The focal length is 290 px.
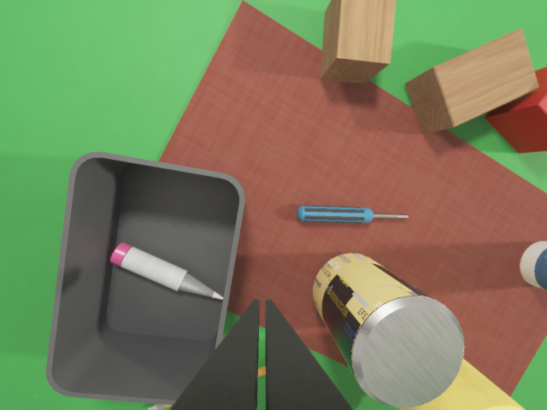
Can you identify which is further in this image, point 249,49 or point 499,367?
point 499,367

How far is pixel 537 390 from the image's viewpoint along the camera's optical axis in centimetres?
32.2

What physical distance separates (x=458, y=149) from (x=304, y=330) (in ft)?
0.768

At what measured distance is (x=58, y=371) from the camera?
0.192 meters

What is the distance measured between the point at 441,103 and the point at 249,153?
0.546 feet

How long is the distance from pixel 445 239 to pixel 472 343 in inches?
4.69

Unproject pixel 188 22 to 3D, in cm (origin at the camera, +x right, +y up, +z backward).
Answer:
(-7.4, 15.8, -24.9)

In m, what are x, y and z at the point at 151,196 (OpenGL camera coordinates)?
(-0.108, 0.008, -0.254)

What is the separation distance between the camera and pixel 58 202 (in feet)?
0.825

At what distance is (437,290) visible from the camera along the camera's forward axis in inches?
11.61

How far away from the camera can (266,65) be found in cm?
25.6

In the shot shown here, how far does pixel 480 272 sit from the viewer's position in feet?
0.979

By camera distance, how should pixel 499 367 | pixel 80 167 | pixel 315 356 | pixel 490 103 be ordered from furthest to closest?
pixel 499 367
pixel 315 356
pixel 490 103
pixel 80 167

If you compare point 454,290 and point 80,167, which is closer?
point 80,167

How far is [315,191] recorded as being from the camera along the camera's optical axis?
10.71 inches

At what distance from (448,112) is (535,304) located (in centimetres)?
24.1

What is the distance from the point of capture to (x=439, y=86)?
0.232 meters
